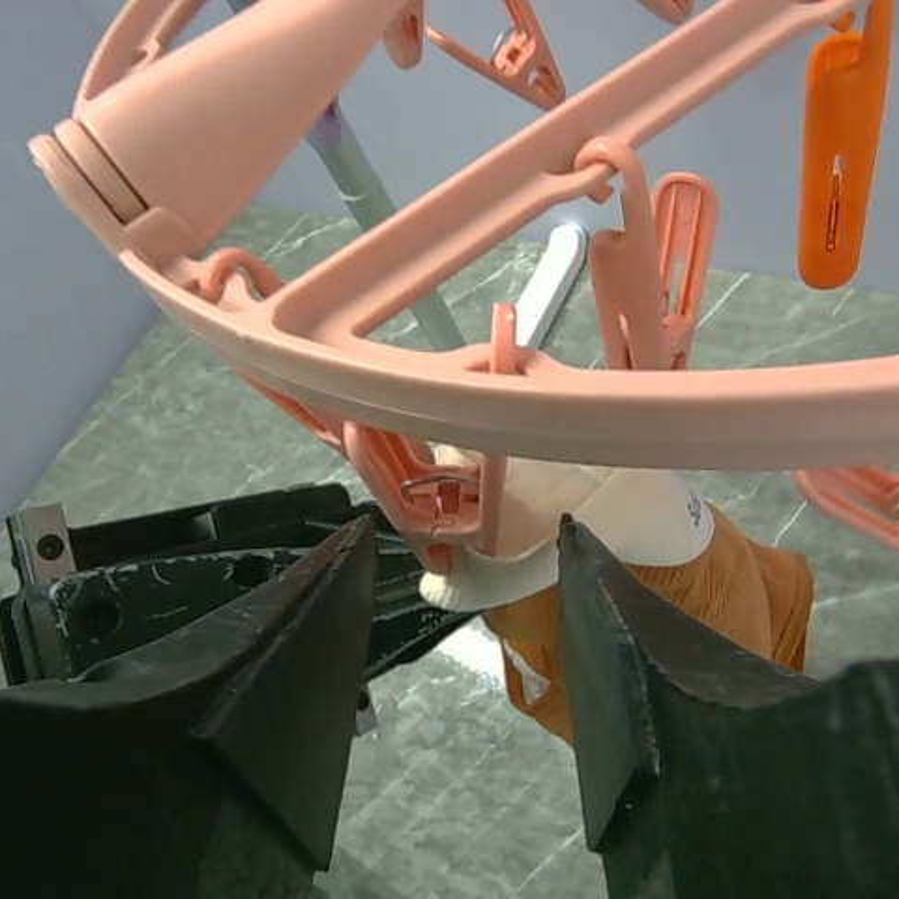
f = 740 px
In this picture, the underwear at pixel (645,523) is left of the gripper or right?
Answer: From what I can see, right.
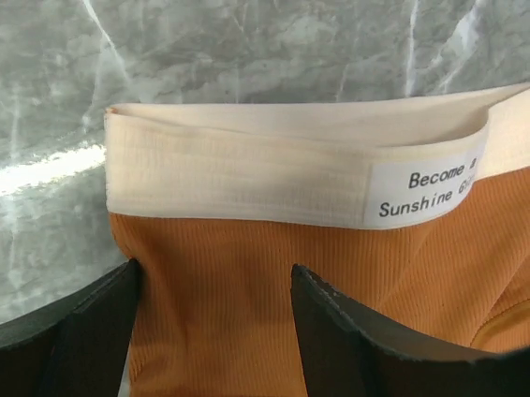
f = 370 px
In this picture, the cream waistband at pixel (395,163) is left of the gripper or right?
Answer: From what I can see, right.
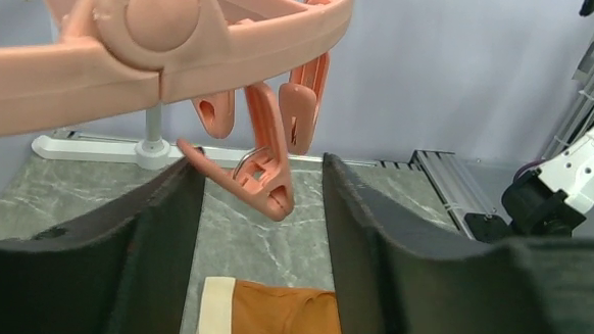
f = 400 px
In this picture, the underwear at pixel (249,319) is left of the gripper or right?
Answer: From what I can see, left.
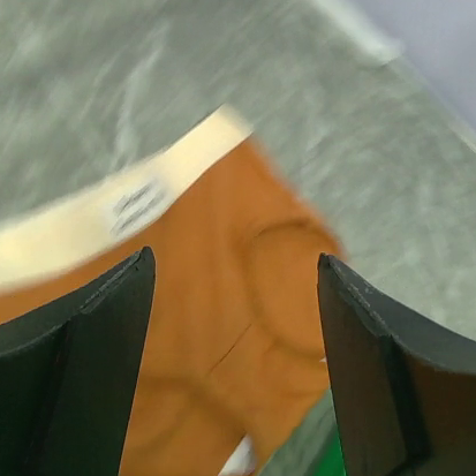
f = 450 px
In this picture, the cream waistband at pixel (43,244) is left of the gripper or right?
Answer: From what I can see, left.
